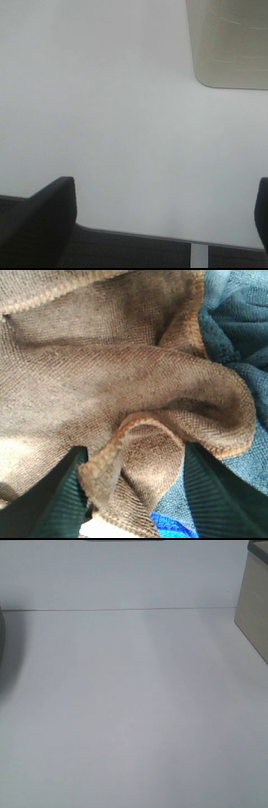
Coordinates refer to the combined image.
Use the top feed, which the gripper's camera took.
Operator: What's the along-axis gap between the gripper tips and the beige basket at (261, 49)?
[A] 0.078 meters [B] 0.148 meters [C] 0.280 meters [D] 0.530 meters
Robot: C
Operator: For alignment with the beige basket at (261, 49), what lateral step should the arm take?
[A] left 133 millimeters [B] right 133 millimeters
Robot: B
